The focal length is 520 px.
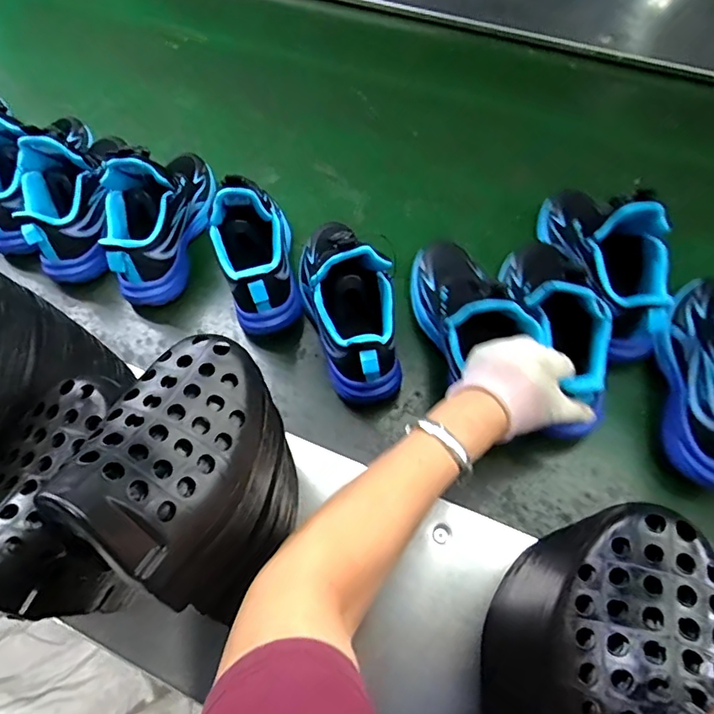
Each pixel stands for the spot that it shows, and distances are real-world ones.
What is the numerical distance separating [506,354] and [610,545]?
7.47 inches

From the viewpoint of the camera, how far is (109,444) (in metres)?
0.29

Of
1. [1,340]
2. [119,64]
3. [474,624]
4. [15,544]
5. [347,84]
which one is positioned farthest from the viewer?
[119,64]

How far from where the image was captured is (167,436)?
30.3 cm

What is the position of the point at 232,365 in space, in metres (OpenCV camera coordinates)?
(-0.083, 0.006, 0.342)

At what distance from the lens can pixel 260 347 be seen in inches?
24.32

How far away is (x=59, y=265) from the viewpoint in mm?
632

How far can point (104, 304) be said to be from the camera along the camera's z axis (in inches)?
26.12

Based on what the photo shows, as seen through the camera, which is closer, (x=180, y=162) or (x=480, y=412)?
(x=480, y=412)

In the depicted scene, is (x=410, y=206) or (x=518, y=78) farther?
(x=518, y=78)

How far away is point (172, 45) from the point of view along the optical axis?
95.2 cm

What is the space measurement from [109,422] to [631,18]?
49.31 inches

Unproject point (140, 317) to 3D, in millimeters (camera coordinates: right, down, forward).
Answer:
(-271, -50, 644)

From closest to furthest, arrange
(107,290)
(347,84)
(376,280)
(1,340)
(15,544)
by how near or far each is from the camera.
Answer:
(15,544), (1,340), (376,280), (107,290), (347,84)

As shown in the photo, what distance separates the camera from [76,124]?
766 mm

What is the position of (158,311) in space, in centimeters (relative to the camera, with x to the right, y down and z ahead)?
(-25.1, -5.7, 65.2)

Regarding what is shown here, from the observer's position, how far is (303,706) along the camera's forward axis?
197 millimetres

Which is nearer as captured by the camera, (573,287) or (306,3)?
(573,287)

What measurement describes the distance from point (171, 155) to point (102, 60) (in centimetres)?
39.2

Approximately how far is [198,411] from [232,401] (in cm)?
2.2

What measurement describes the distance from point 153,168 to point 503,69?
0.75 meters

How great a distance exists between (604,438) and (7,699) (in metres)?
0.80

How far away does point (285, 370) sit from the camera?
59.5 cm
